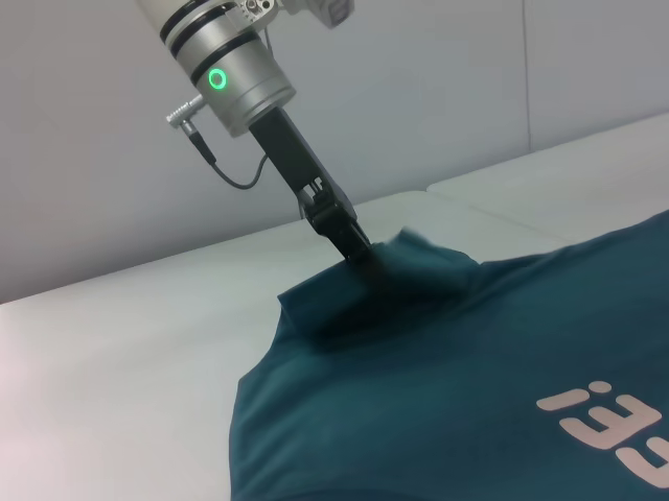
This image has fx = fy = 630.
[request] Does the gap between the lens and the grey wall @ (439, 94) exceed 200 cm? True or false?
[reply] false
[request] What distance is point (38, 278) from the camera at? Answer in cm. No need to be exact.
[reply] I'd say 82 cm.
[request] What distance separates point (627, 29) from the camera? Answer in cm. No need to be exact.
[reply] It's roughly 101 cm from the lens.
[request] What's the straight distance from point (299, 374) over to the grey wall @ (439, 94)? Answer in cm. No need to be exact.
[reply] About 59 cm, straight-line.
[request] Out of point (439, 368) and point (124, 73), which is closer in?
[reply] Point (439, 368), it seems.
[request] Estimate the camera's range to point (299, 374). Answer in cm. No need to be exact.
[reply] 48 cm.
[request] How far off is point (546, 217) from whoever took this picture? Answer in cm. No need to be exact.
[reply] That's 73 cm.
